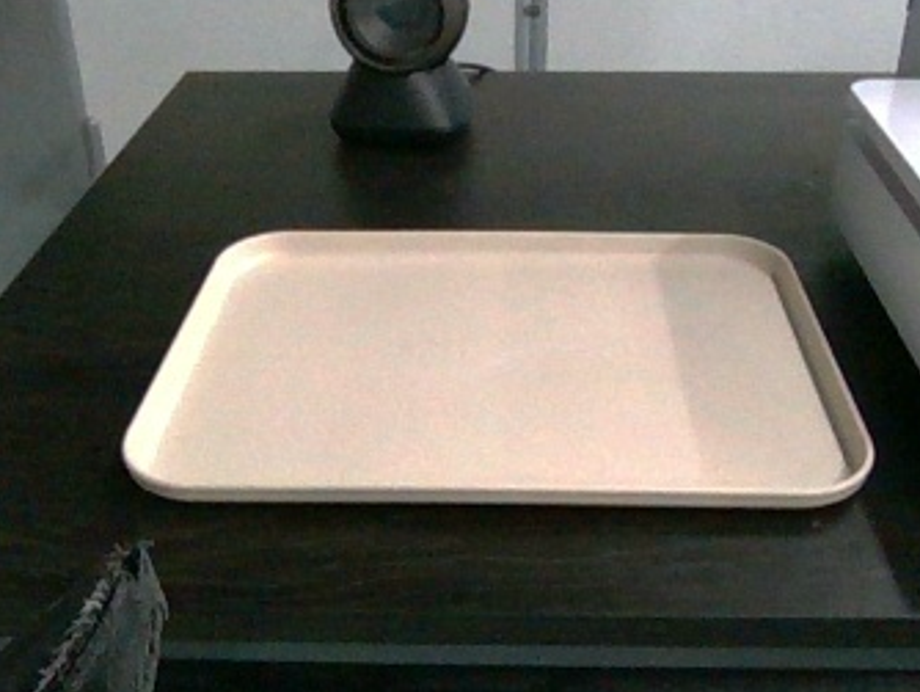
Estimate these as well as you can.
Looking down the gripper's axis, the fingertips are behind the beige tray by 0.356 m.
